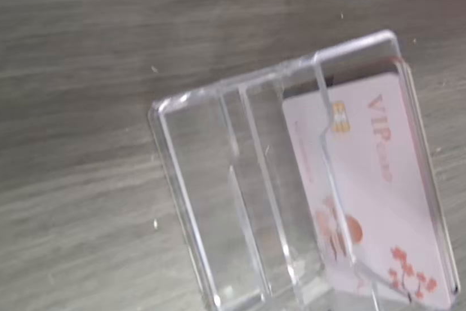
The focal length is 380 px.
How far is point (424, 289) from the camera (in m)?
0.143
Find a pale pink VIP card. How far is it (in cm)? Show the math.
Position in the image: (370, 136)
Edge pixels: (340, 84), (397, 300)
Size in pixels = √((397 − 340)² + (300 − 84)²) = 223 px
True size ≈ 8.4 cm
Depth = focal length × true size / size in pixels = 380 × 8.4 / 223 = 14.3 cm
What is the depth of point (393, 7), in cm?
22.4
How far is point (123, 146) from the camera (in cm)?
16.1
